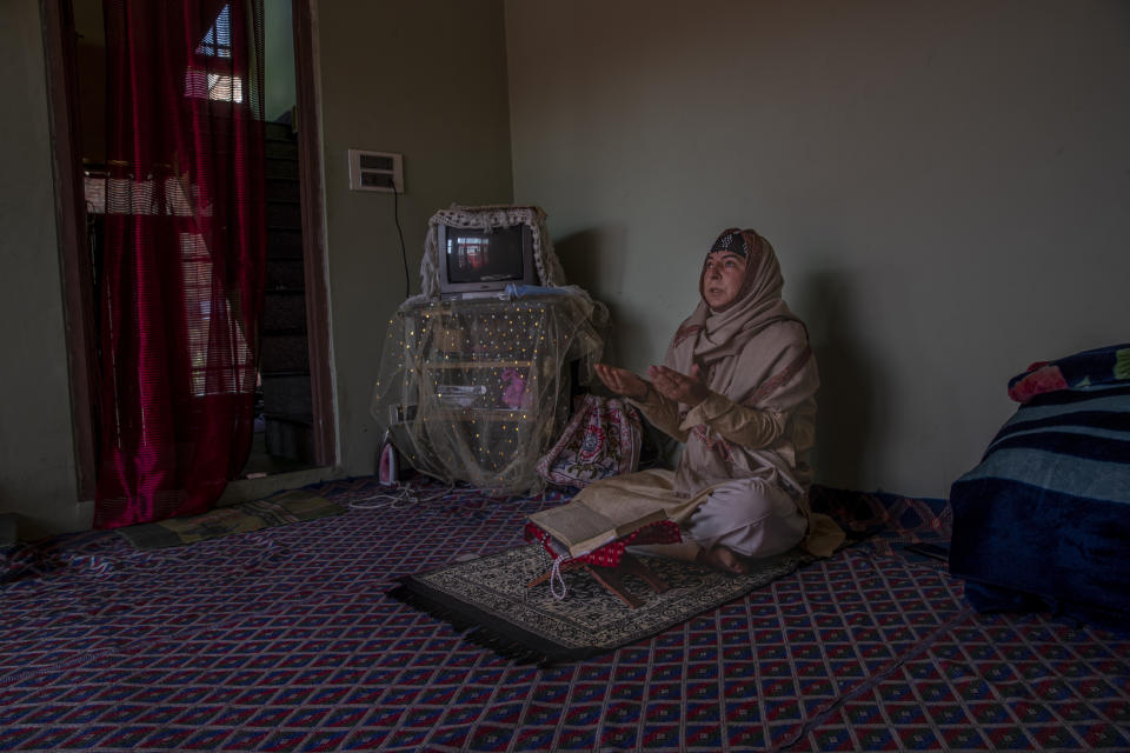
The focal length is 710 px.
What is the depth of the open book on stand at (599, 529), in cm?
204.7
